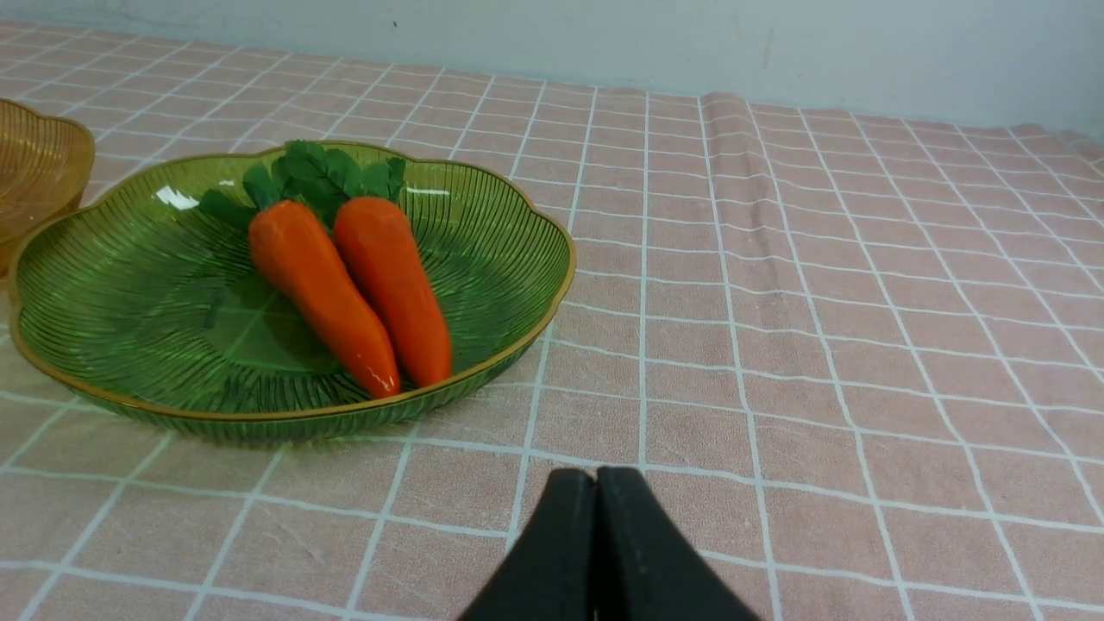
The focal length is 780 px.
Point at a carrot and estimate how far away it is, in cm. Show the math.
Position in the image: (293, 253)
Edge pixels: (292, 301), (340, 258)
Size in the image = sqrt((340 - 292)^2 + (301 - 258)^2) = 64 px
True size ≈ 3.0 cm
Distance from the camera = focal length * true size / size in the image = 780 * 3.0 / 64 = 36.6 cm
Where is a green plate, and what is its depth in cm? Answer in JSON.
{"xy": [155, 324], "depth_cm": 37.5}
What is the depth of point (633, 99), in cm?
71.5
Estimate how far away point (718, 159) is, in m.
0.613
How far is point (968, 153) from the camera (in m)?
0.663
